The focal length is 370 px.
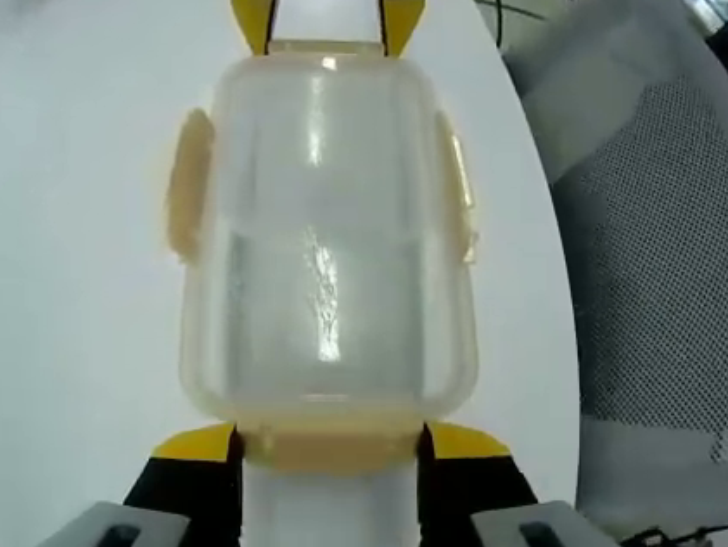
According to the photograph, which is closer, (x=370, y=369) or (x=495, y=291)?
(x=370, y=369)

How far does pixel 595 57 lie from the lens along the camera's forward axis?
24.1 centimetres

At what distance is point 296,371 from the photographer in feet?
0.546

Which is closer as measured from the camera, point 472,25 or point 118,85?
point 118,85

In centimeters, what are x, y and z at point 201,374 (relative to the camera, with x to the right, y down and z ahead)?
(-7.8, 5.0, 16.2)

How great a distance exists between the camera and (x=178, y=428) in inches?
7.08

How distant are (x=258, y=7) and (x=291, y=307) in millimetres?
151

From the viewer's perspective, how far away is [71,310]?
18.7cm

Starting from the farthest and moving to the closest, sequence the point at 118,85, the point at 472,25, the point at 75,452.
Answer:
the point at 472,25
the point at 118,85
the point at 75,452

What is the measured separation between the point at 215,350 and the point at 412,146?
153 mm

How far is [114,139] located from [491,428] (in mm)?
340

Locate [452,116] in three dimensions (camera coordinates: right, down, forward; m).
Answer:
(0.072, -0.124, 0.269)

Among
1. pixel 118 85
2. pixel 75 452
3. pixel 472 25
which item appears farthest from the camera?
pixel 472 25

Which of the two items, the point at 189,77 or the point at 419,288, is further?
the point at 189,77

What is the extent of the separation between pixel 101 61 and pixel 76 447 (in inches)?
13.55

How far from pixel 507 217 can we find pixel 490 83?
0.139m

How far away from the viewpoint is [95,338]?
7.29 inches

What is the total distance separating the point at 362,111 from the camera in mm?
200

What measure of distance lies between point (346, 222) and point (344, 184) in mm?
21

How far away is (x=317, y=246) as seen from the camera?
0.181 metres

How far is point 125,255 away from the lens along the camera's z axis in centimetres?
20.3

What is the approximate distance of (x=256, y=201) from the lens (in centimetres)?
18.1

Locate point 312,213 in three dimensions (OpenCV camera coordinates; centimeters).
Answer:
(-2.6, -3.0, 18.5)
